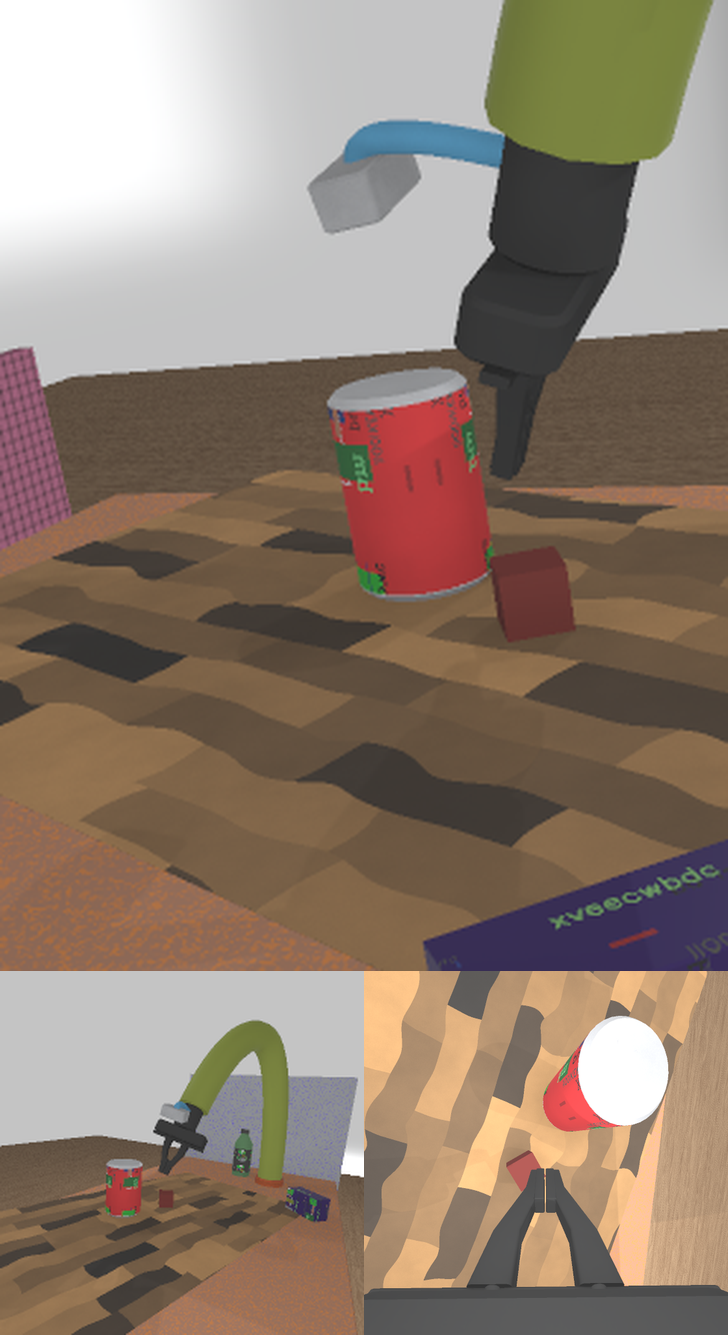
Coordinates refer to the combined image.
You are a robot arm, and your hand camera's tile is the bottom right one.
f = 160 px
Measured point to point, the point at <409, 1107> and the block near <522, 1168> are 13.8 cm apart.
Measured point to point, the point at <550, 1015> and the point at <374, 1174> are 27.2 cm apart.
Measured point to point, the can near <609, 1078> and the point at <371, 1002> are 24.0 cm apart.
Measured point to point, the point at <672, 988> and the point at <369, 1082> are 41.8 cm apart.
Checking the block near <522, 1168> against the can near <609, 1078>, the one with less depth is the can.
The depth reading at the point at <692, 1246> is 135.7 cm.
